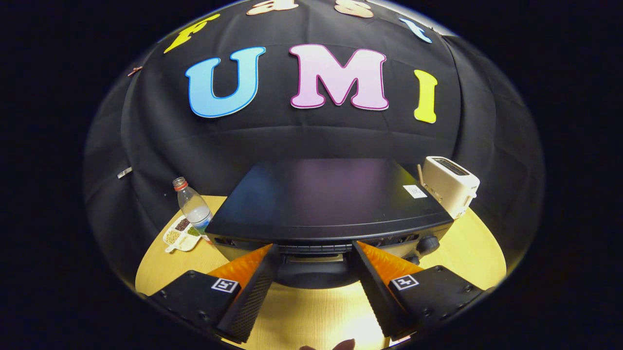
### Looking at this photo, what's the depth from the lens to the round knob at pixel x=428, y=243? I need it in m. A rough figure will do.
Approx. 0.16 meters.

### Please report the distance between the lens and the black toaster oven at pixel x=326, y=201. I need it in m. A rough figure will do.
Approx. 0.20 meters.

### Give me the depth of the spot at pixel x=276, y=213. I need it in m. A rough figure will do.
Approx. 0.18 meters.

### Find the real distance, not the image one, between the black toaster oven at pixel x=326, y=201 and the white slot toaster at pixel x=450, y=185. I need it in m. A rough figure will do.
Approx. 0.38 meters.

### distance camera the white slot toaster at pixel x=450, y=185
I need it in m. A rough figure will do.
Approx. 0.33 meters.

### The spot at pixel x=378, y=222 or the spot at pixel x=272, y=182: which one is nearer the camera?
The spot at pixel x=378, y=222.

